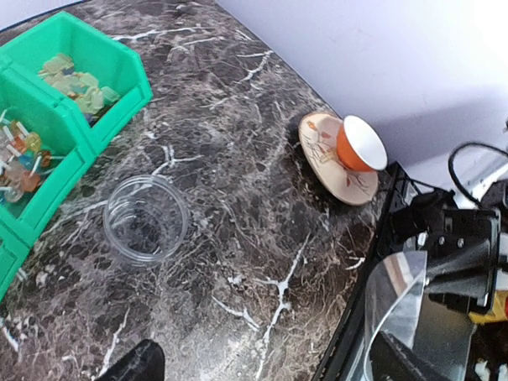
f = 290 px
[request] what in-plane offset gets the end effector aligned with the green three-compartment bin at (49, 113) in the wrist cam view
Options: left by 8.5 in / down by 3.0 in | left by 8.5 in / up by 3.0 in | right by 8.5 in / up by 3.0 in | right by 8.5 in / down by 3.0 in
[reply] left by 8.5 in / up by 3.0 in
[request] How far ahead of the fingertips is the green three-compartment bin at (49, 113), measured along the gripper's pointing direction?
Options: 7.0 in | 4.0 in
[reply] 7.0 in
